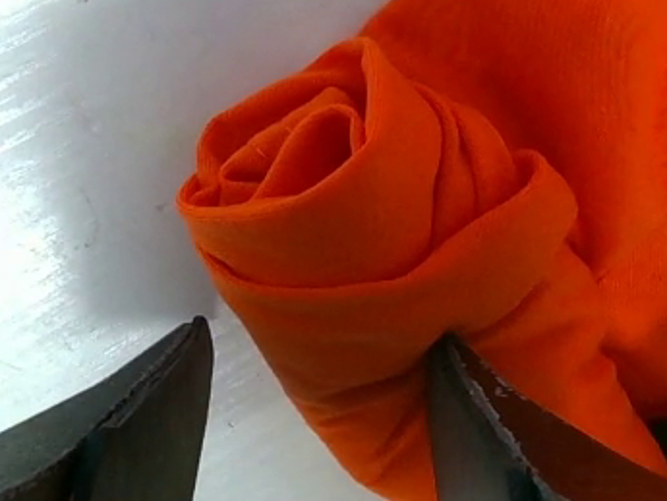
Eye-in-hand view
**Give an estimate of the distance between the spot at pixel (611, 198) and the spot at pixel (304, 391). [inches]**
approx. 2.7 inches

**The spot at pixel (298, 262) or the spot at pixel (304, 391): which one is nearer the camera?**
the spot at pixel (298, 262)

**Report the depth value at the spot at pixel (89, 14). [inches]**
approx. 5.0 inches

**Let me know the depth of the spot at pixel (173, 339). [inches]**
approx. 5.3 inches

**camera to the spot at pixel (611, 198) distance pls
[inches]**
approx. 5.7 inches

